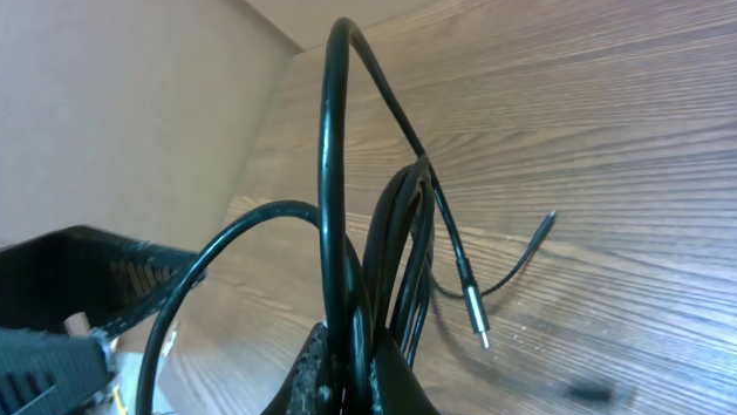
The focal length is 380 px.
**How far from the camera would you say the point at (x=251, y=401) is? Answer in a sentence.**
The image puts the point at (x=251, y=401) at a depth of 56.4 cm.

**What's the camera depth reading for the point at (x=619, y=322)? Answer in a sentence.**
From where the picture was taken, the point at (x=619, y=322) is about 30.0 cm away.

**Let me know the depth of the point at (x=165, y=84). Answer in a sentence.**
From the lens, the point at (x=165, y=84) is about 77.1 cm away.

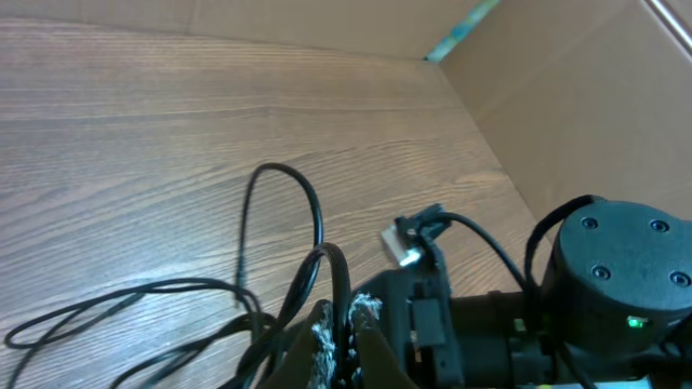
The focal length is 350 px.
**How far from the camera would you say the point at (x=237, y=224) is? Answer in a sentence.**
The image puts the point at (x=237, y=224) at a depth of 47.9 cm.

**What's the camera depth reading for the point at (x=664, y=214)? Answer in a sentence.**
From where the picture was taken, the point at (x=664, y=214) is about 16.0 cm away.

**Let me know the depth of the point at (x=620, y=78). Answer in a sentence.**
From the lens, the point at (x=620, y=78) is about 76.2 cm away.

